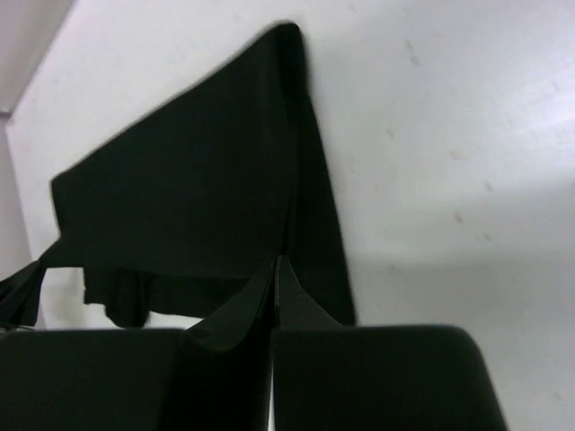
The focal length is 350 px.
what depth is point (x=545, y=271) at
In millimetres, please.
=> It's roughly 146 mm from the lens.
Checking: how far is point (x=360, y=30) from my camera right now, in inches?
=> Point (x=360, y=30) sits about 7.3 in away.
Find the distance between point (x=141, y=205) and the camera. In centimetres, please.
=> Close to 33.1 cm.
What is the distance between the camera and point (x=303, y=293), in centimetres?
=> About 10.3 cm.
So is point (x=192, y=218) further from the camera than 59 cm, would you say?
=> No
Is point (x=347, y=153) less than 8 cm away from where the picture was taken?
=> No
